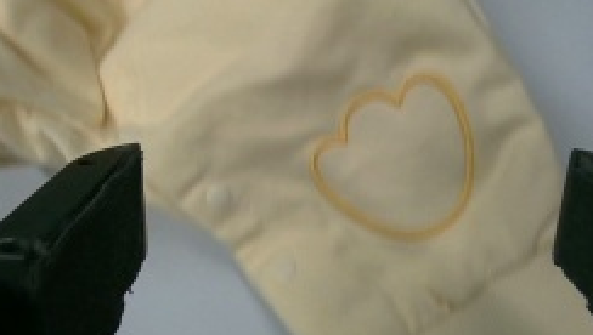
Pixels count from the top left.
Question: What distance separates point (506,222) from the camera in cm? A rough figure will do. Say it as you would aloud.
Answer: Eighteen centimetres.

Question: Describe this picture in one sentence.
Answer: A pale yellow piece of clothing with snap-like buttons and a stitched golden outline lies on a light grey-blue surface, with two dark gripper fingers at the sides of the view.

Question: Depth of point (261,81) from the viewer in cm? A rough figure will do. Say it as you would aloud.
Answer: Nineteen centimetres.

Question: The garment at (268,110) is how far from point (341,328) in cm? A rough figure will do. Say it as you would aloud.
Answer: Eight centimetres.

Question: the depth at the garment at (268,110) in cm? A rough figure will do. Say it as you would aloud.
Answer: Nineteen centimetres.

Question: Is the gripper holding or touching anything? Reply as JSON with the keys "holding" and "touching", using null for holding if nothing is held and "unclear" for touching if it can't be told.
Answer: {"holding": null, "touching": "unclear"}

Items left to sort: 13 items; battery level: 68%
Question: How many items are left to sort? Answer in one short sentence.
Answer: There are 13 items left to sort.

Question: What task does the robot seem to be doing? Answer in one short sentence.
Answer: It seems to be handling a piece of clothing, perhaps to pick it up or fold it.

